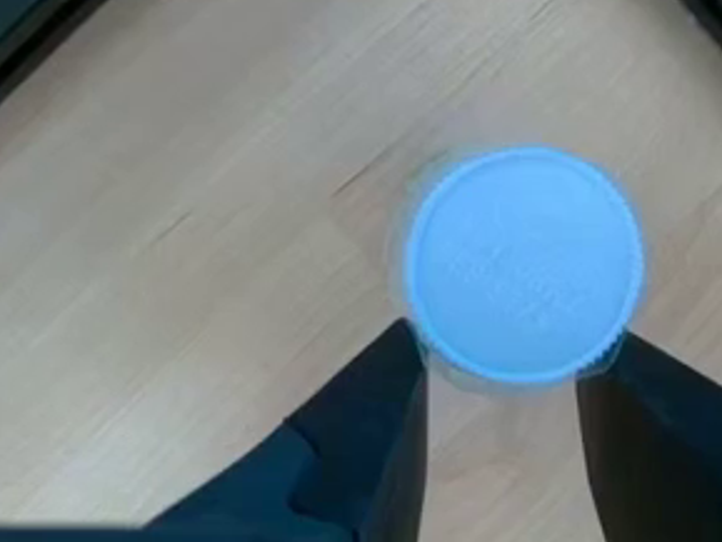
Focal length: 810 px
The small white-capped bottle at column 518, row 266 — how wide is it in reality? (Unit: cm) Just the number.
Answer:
2.5
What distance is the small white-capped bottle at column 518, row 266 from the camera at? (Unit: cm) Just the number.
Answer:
8.4
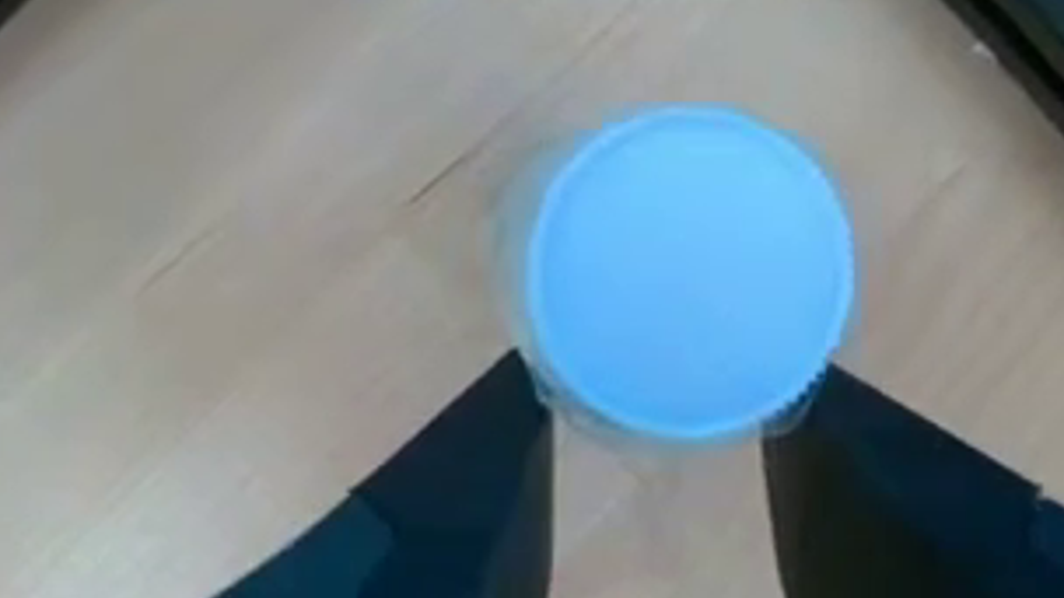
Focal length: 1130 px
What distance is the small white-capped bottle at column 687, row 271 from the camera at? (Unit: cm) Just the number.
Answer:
8.4
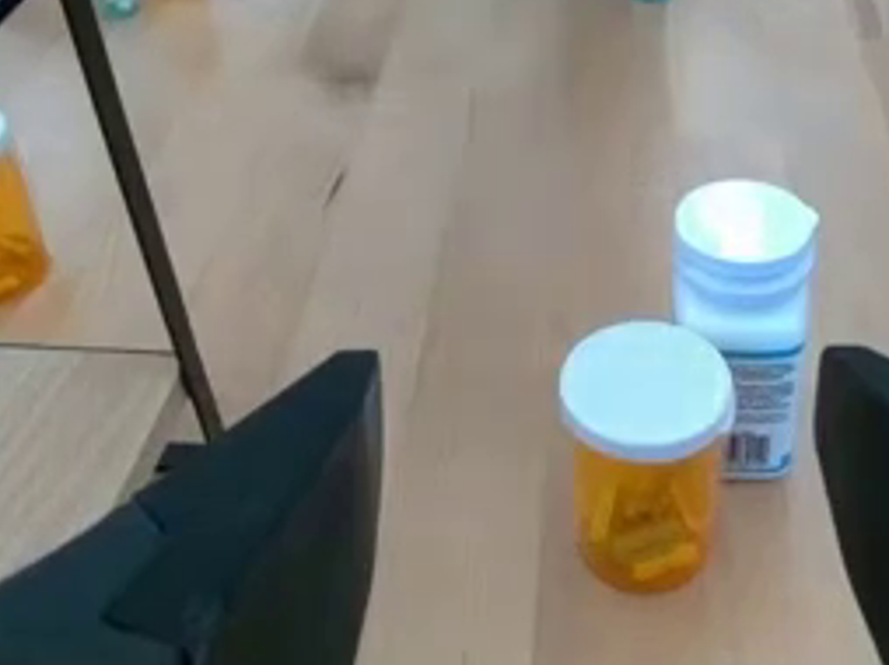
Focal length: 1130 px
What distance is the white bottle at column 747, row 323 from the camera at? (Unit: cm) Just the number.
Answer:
31.5
